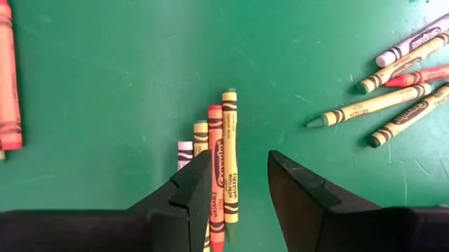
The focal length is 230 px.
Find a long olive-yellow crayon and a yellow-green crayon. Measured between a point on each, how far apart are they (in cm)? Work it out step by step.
Long olive-yellow crayon: at (400, 96), depth: about 14.9 cm
Yellow-green crayon: at (229, 94), depth: about 13.6 cm
Difference in the image plane: about 11.3 cm
Depth difference = 14.9 - 13.6 = 1.3 cm
Total distance = sqrt(difference in the image plane^2 + depth difference^2) = sqrt(11.3^2 + 1.3^2) = 11.4 cm
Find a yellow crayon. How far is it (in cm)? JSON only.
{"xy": [395, 69], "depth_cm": 14.9}
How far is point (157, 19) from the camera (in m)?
0.140
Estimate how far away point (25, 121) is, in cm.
12.9
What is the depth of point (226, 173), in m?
0.134
